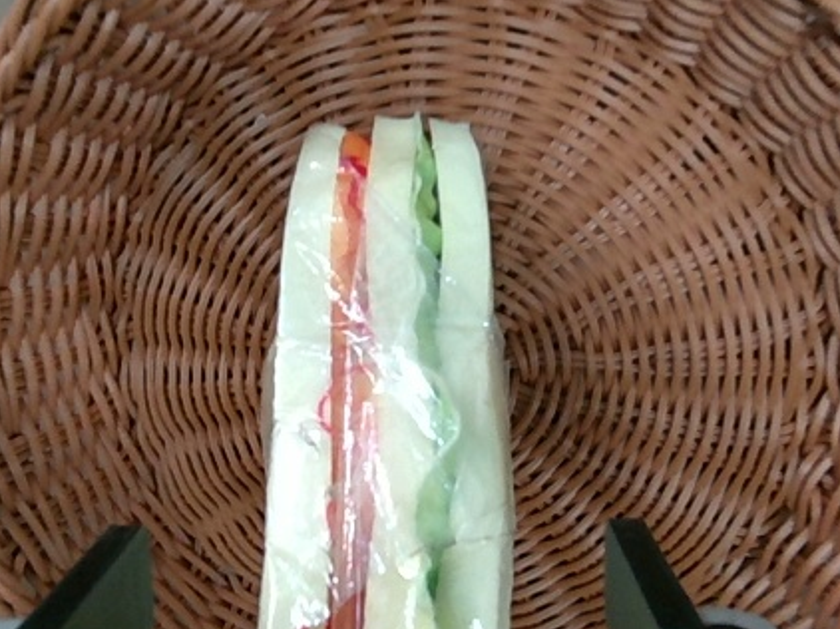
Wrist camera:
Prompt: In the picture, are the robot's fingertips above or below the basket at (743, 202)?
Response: below

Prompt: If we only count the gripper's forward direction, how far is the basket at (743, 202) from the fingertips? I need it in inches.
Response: approximately 2.3 in

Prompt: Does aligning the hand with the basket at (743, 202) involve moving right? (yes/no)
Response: yes

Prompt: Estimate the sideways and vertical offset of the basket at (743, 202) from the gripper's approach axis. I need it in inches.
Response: 3.9 in to the right, 2.2 in up

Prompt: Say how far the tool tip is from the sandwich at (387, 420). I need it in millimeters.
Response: approximately 20 mm

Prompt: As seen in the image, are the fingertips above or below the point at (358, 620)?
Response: above

